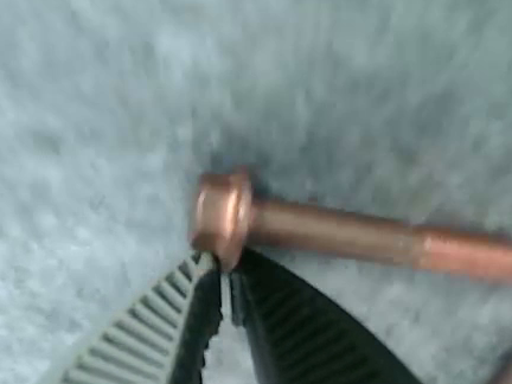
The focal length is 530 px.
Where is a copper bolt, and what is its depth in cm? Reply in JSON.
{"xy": [362, 237], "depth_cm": 10.8}
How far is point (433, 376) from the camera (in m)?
0.132
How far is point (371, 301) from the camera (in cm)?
12.1
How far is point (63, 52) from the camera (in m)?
0.090
